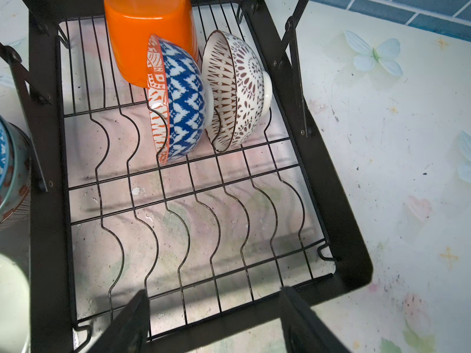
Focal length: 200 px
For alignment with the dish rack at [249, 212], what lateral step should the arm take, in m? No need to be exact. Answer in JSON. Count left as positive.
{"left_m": -0.05}
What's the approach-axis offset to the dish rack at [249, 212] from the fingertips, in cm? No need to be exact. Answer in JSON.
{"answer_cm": 14}
